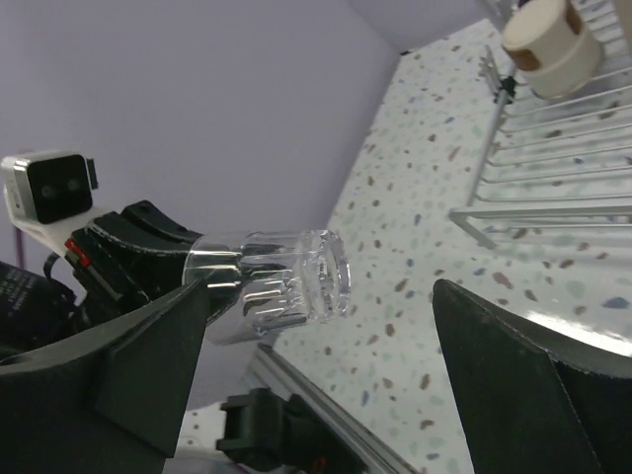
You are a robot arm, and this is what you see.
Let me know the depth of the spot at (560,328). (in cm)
37.4cm
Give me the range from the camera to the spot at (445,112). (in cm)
66.3cm
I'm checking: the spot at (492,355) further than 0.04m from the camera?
yes
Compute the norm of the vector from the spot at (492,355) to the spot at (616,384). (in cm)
4.2cm
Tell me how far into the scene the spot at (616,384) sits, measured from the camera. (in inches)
2.2in
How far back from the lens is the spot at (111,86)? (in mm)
630mm
